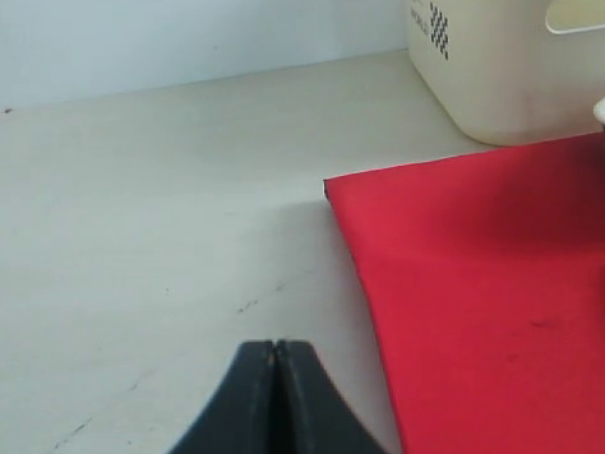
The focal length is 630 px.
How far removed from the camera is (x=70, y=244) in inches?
17.90

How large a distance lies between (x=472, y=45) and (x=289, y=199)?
0.172 m

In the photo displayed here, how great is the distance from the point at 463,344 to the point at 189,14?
1.468 feet

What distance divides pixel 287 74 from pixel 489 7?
26.9cm

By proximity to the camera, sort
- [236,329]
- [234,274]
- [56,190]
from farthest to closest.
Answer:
[56,190] → [234,274] → [236,329]

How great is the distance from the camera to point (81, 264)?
43.4 centimetres

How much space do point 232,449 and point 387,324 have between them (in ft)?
0.859

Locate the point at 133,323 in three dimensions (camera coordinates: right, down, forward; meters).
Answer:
(-0.103, 0.059, 0.381)

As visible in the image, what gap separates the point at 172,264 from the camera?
0.422m

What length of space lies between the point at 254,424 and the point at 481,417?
224 millimetres

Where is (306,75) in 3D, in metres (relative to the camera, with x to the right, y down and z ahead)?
(0.004, -0.156, 0.646)

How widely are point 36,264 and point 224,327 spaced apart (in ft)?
0.530

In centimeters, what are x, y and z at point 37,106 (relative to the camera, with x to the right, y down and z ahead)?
(-28.4, -12.9, 66.4)

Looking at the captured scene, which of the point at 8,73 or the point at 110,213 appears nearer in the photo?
the point at 110,213

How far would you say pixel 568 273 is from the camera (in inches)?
14.11

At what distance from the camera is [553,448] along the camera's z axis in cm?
27.1

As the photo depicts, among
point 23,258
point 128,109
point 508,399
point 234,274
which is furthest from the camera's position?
point 128,109

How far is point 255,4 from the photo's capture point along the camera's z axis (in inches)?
24.48

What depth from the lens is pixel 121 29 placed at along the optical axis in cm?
62.2

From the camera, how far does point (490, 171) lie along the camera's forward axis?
438 mm

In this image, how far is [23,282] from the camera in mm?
425

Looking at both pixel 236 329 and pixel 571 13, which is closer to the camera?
pixel 236 329
